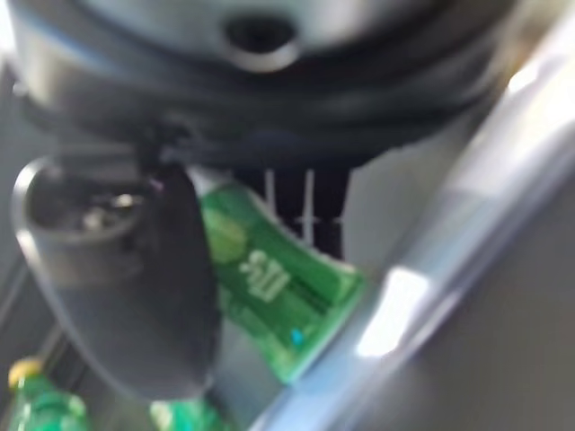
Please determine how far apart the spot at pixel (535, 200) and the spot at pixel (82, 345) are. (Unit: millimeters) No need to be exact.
115 mm
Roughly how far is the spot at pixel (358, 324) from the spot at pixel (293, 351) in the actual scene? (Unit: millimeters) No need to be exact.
23 mm
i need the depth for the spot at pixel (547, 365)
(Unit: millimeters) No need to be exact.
89 mm
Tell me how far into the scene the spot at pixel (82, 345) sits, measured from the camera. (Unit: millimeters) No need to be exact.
56 mm
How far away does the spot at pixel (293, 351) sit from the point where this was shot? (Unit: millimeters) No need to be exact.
75 mm
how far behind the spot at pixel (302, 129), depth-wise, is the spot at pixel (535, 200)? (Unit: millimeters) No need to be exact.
21 mm
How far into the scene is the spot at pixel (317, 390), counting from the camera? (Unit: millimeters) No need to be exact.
83 mm
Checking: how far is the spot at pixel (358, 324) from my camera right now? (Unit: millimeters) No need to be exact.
85 mm
